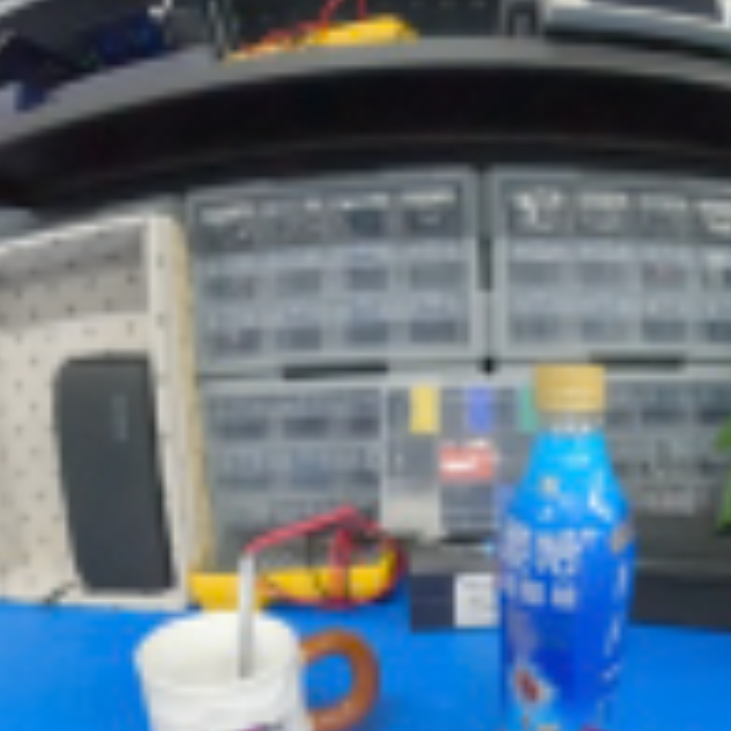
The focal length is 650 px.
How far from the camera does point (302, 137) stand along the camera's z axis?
2.222 feet

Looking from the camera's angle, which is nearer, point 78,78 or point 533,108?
point 533,108

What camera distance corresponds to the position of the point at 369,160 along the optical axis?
753 mm

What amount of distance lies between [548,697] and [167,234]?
47.7 centimetres

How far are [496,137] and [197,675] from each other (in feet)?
2.05

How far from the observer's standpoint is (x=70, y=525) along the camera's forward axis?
1.826 ft

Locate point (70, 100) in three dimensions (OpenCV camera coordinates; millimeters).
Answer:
(-252, -237, 483)

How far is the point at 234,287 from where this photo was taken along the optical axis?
0.62 meters

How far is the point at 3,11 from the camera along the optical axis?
0.58 m

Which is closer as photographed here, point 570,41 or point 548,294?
point 570,41

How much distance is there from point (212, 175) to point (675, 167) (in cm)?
55.8

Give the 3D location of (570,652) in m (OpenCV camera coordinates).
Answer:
(0.084, 0.116, 0.239)

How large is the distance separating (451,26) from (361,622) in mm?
689

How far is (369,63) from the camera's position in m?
0.46

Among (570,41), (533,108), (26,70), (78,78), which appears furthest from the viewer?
(78,78)

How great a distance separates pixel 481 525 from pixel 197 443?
0.27 m

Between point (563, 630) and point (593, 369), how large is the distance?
0.349 feet

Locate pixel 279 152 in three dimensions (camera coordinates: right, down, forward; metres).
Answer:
(-0.103, -0.256, 0.745)

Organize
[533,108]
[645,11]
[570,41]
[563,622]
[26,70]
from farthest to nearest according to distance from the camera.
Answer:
[26,70] → [533,108] → [570,41] → [645,11] → [563,622]

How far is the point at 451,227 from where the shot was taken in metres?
0.59

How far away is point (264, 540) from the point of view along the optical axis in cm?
55.7

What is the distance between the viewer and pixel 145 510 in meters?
0.55

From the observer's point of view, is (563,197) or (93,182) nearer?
(563,197)
